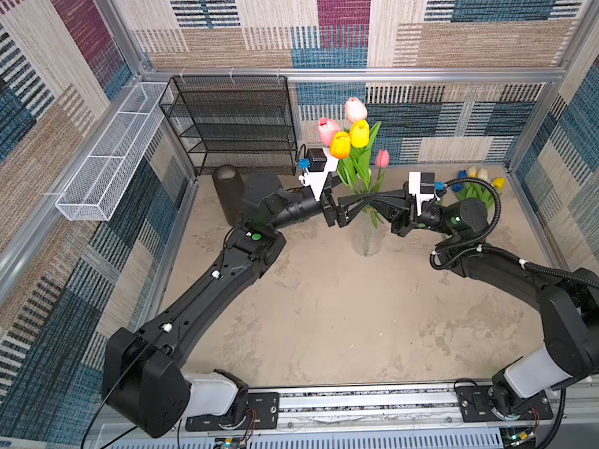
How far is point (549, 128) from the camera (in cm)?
107.3
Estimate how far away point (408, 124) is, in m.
1.159
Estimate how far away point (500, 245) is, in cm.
103.7
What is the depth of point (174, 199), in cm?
115.2
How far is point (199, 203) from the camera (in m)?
1.135
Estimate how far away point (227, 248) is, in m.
0.547
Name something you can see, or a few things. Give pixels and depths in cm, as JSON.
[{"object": "black wire shelf rack", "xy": [244, 123], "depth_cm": 113.0}, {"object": "aluminium frame crossbar", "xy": [552, 74], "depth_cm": 99.2}, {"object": "white wire mesh basket", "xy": [92, 191], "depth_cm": 71.4}]
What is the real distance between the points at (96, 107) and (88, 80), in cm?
6.0
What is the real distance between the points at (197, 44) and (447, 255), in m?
0.838
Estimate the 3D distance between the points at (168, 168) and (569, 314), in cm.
114.1
